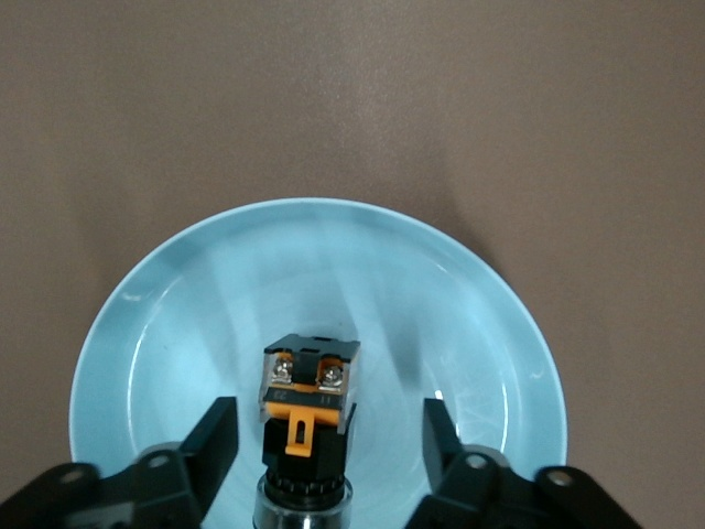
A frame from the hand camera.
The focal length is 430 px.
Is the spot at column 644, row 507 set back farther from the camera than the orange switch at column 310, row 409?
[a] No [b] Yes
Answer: b
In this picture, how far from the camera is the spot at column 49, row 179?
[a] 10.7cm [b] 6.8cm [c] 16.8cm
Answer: c
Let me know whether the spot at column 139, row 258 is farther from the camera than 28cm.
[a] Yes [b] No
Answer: b
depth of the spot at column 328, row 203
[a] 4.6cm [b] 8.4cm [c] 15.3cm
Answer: c
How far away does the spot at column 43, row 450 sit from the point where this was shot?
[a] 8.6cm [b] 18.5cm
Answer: b
